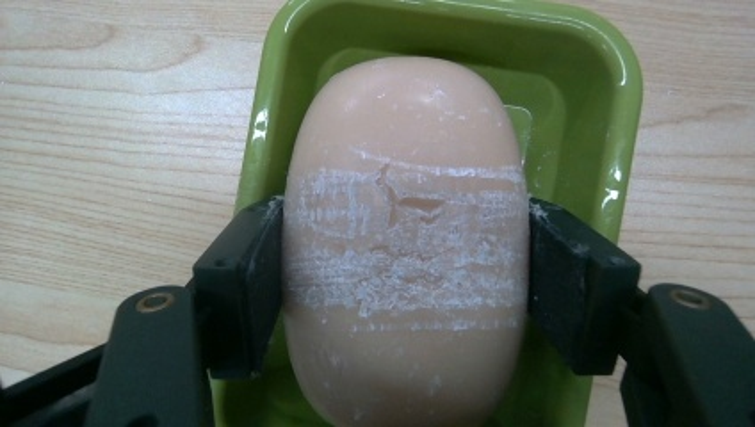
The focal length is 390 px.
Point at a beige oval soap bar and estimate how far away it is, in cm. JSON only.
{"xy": [406, 232], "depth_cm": 7.3}
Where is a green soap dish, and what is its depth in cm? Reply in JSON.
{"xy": [545, 50], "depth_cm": 9.5}
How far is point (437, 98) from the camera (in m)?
0.076
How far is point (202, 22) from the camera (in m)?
0.135
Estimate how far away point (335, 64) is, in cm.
10.5
